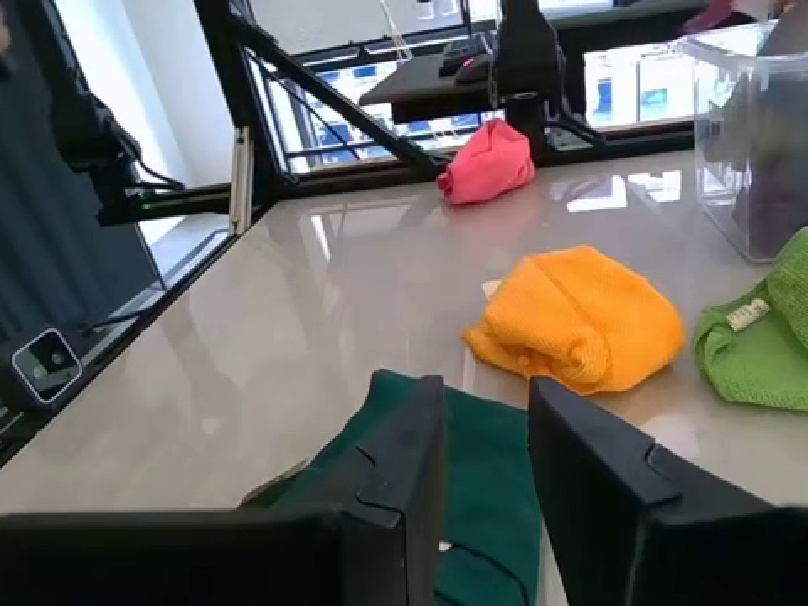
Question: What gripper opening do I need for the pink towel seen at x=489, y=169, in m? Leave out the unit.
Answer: 0.070

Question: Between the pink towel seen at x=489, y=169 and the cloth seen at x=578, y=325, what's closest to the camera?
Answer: cloth

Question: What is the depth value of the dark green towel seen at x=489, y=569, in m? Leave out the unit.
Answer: 0.227

